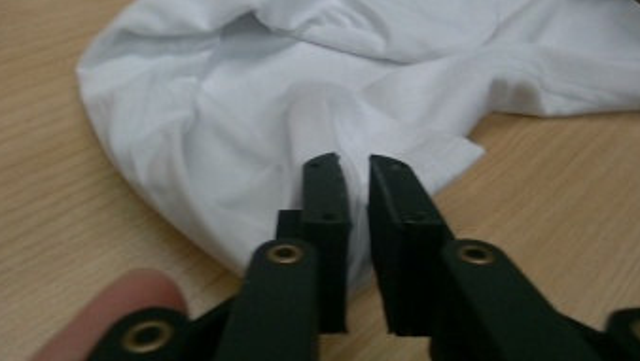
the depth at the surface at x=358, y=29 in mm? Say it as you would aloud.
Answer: one hundred ninety-nine millimetres
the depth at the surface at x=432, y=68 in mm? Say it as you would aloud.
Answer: one hundred eighty-seven millimetres
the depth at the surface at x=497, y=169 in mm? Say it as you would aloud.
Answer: one hundred seventy millimetres
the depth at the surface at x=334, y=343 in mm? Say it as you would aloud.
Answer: one hundred twenty-four millimetres
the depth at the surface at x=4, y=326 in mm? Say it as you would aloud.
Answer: one hundred eleven millimetres
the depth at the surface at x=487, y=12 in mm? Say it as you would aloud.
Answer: two hundred twenty-five millimetres
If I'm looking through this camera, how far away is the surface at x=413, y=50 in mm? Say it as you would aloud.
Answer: one hundred ninety-six millimetres
